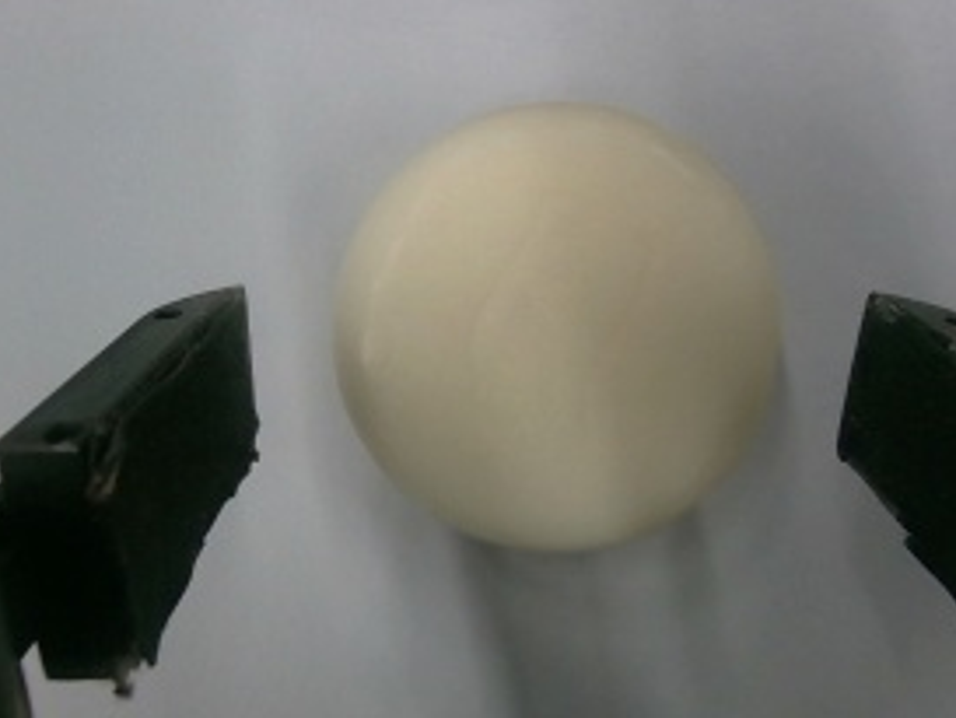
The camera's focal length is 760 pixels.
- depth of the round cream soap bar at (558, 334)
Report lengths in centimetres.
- about 10.4 centimetres
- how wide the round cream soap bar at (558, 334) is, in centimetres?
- about 6.3 centimetres
